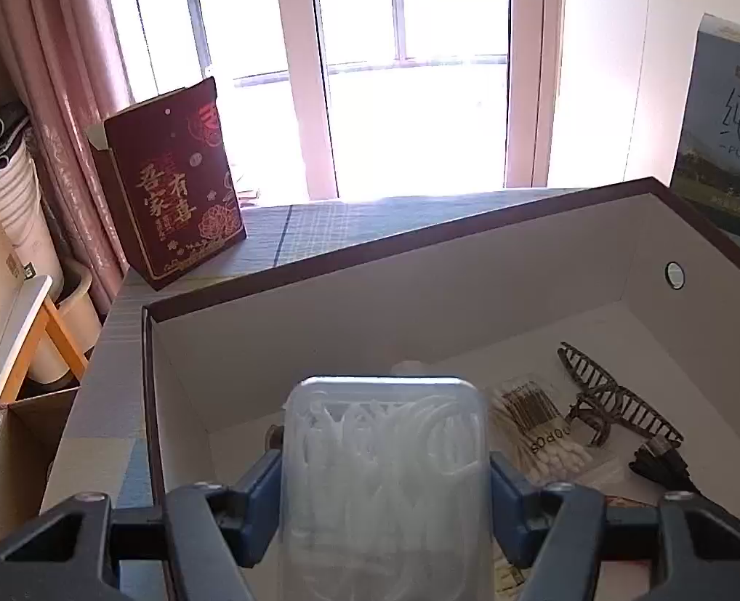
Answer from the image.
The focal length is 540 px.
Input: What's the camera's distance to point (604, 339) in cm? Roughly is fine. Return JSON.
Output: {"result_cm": 39}
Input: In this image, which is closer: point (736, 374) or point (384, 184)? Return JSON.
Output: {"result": "point (736, 374)"}
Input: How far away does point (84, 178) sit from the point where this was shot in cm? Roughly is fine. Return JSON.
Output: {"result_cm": 131}
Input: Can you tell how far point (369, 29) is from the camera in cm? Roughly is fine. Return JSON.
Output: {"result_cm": 276}
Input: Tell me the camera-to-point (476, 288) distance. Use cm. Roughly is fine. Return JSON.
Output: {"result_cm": 34}
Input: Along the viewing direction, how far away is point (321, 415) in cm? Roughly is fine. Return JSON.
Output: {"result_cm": 14}
